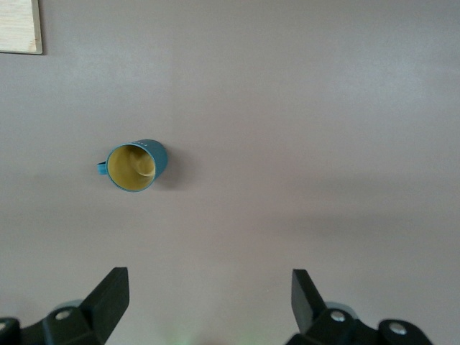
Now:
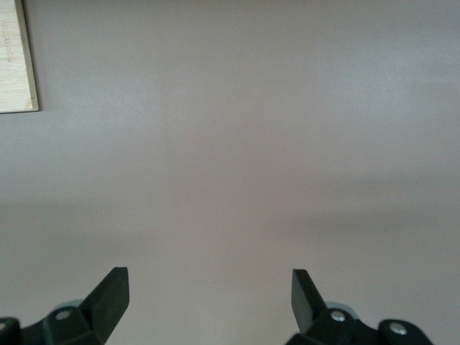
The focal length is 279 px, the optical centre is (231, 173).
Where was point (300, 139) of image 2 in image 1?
[309, 115]
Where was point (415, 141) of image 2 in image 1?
[421, 131]
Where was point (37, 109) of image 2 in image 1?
[40, 52]
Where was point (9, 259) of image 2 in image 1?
[1, 205]
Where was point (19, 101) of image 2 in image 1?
[22, 41]
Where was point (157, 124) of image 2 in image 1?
[165, 83]
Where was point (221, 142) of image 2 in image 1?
[229, 109]
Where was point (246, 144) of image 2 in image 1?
[254, 114]
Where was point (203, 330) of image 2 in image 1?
[190, 294]
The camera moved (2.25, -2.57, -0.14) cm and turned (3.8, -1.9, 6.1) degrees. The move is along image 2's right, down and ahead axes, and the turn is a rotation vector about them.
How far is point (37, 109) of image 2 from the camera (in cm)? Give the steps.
In image 1: (40, 52)
Lens distortion: small
Without the rotation = (40, 52) rotated by (-3.8, 1.9, -6.1) degrees = (47, 95)
Parallax in y = 95 - 109 = -14 px
Pixels from centre = 95 - 173 = -78 px
Depth = (focal length * move down - pixels from centre * move ahead) / parallax = (279 * (-2.57) - (-78) * (-0.14)) / (-14) = (-717.03 - 10.92) / (-14) = -727.95 / (-14) = 52.0 cm
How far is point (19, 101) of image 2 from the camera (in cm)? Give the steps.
In image 1: (22, 41)
Lens distortion: small
Without the rotation = (22, 41) rotated by (-3.8, 1.9, -6.1) degrees = (30, 87)
Parallax in y = 87 - 101 = -14 px
Pixels from centre = 87 - 173 = -86 px
Depth = (focal length * move down - pixels from centre * move ahead) / parallax = (279 * (-2.57) - (-86) * (-0.14)) / (-14) = (-717.03 - 12.04) / (-14) = -729.07 / (-14) = 52.1 cm
